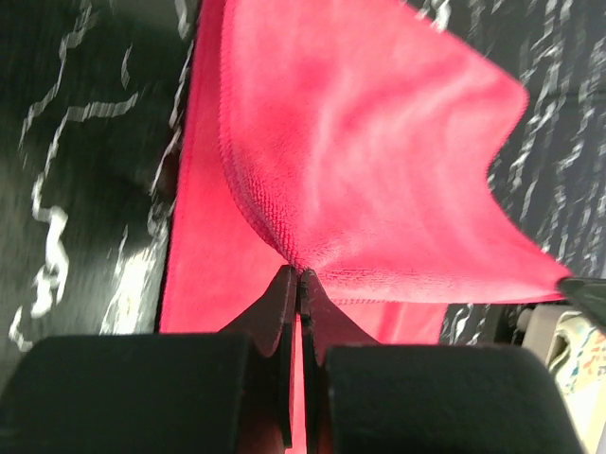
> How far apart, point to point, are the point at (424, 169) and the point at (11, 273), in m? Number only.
0.266
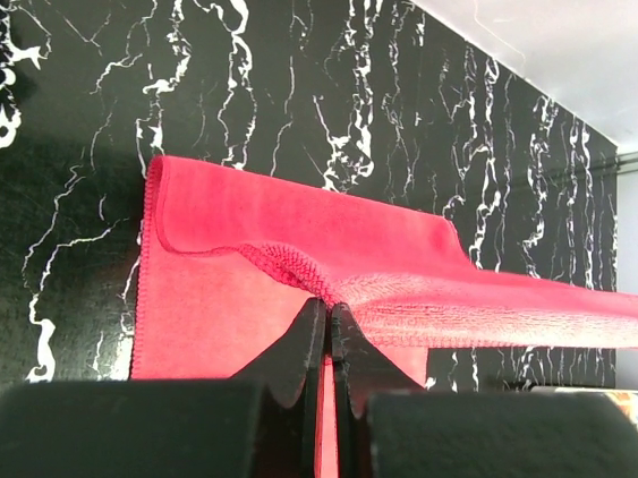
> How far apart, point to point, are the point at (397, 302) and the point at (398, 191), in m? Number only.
0.306
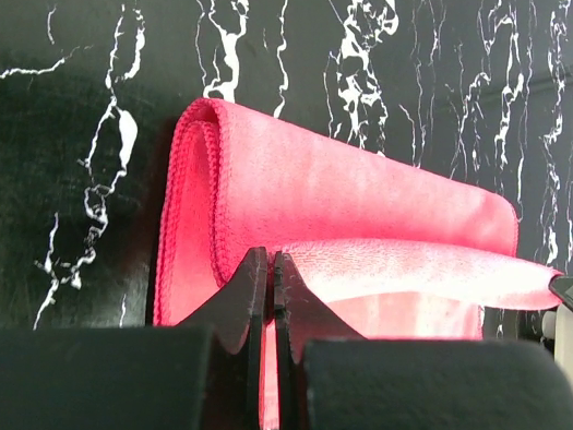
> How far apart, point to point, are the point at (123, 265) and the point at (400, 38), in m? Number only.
0.266
